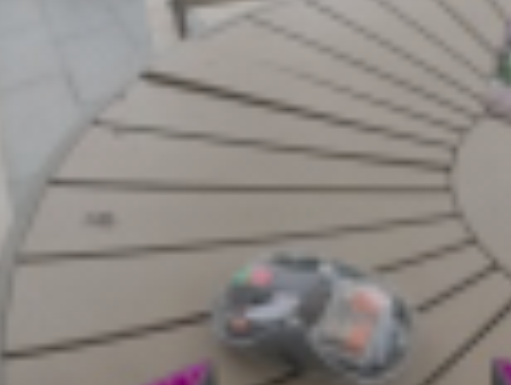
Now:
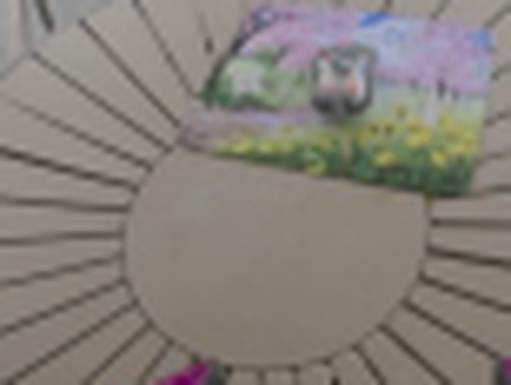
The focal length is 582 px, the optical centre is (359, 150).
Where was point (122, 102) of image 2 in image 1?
[398, 71]
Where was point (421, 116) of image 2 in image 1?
out of view
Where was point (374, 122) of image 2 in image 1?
out of view
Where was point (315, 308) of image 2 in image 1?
out of view
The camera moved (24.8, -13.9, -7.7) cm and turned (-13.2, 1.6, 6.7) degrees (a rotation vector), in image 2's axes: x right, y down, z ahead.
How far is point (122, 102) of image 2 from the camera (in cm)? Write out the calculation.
Same point in image 1: (398, 71)
Lens distortion: too large to triangulate
Depth: about 56.1 cm
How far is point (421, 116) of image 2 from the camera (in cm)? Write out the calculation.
Same point in image 1: out of view, so can't triangulate
Depth: about 52.6 cm
